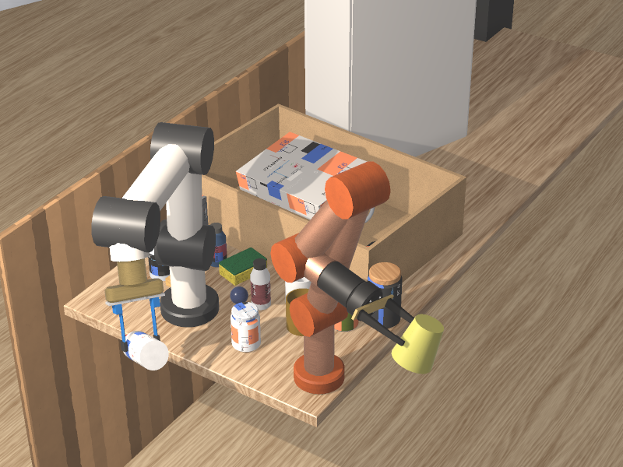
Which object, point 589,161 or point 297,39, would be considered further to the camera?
point 589,161

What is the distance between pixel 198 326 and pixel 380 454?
3.586 ft

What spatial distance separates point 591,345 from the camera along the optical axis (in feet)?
14.29

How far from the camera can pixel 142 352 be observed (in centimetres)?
268.9

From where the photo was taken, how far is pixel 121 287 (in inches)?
107.23

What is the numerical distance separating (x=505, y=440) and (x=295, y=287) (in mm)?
1216

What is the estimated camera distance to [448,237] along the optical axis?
329.9 cm

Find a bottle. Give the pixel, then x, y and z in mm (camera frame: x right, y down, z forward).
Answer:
[260, 285], at (-117, 119, 3063)

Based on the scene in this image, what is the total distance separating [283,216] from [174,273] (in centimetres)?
30.6

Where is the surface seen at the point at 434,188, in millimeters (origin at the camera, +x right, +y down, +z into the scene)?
(309, -112, 3332)

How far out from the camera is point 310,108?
3588 millimetres

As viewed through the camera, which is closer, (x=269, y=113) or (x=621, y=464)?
(x=269, y=113)

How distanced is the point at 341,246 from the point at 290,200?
0.63m

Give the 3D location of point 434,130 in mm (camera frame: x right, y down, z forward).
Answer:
(337, -284, 3665)

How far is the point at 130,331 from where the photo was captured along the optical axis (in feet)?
9.98

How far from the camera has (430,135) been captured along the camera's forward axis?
3.67 m

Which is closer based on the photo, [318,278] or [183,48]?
[318,278]

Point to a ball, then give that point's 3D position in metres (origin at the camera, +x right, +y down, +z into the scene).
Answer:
(238, 295), at (-0.169, 0.144, 3.094)

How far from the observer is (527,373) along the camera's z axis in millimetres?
4237
